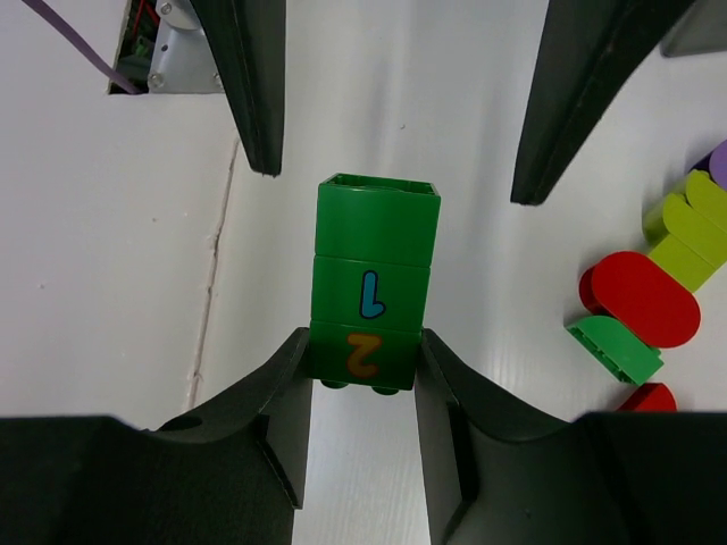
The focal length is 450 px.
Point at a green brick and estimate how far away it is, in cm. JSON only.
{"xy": [379, 220], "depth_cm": 11.8}
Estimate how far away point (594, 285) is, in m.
0.261
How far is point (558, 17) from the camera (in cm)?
10.8
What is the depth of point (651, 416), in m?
0.035
